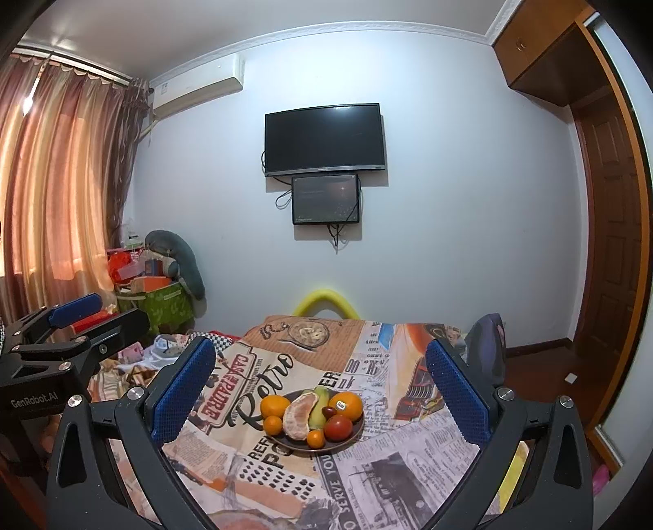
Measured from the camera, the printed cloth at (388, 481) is 28 centimeters away.
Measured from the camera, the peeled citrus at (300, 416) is 39 centimeters away.
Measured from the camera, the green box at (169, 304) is 148 centimeters away.
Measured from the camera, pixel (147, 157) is 168 centimeters away.
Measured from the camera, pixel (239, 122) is 150 centimeters away.
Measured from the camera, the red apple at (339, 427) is 37 centimeters away.
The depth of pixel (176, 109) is 155 centimeters.
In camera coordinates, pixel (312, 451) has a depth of 34 centimeters.
